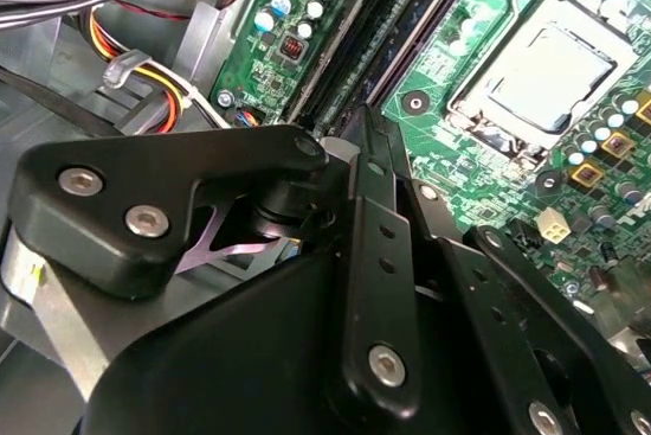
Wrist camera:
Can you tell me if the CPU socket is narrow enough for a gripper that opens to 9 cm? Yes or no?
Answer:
yes
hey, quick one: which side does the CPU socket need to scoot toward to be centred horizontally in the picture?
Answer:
left
